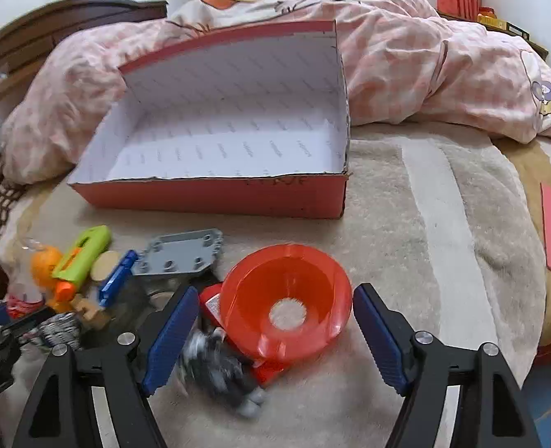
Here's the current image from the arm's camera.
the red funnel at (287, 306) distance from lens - 143 millimeters
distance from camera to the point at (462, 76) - 210 millimeters
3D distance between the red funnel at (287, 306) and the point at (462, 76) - 329 millimeters
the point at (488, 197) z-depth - 169 millimeters
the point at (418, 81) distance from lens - 230 millimeters
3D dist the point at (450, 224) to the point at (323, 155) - 123 millimeters
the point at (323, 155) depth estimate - 214 millimeters
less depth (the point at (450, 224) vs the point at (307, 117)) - The point at (450, 224)
